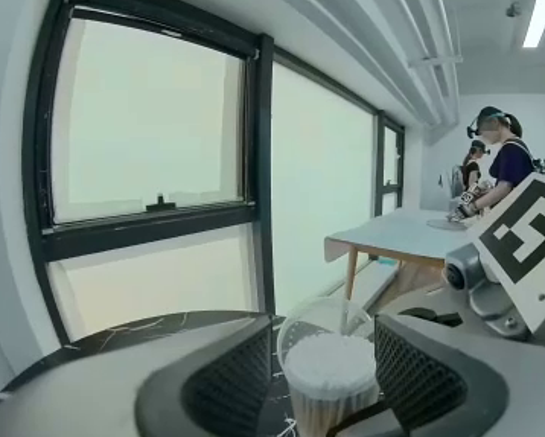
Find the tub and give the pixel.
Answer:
(328, 387)

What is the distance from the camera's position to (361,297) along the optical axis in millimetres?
1913

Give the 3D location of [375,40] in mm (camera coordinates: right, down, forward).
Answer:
(673, -1282, 1258)

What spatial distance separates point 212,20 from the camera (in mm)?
839

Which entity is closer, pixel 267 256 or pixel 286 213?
pixel 267 256

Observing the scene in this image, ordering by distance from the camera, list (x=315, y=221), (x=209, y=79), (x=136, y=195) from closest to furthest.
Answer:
(x=136, y=195) < (x=209, y=79) < (x=315, y=221)

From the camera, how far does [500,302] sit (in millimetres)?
80

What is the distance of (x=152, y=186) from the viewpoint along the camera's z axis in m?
0.90

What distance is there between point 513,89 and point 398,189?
293.9 cm

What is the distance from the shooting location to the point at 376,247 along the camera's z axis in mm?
1035

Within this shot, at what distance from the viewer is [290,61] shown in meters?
1.21

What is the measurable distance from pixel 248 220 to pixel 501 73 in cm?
486.1

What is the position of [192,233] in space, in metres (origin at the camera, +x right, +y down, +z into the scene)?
(-0.335, 0.064, 0.971)

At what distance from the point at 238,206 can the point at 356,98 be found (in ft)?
5.17

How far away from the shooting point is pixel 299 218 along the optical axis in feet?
5.03

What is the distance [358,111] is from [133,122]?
1930mm

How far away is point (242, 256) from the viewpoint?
4.057 feet

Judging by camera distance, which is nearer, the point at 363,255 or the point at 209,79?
the point at 209,79
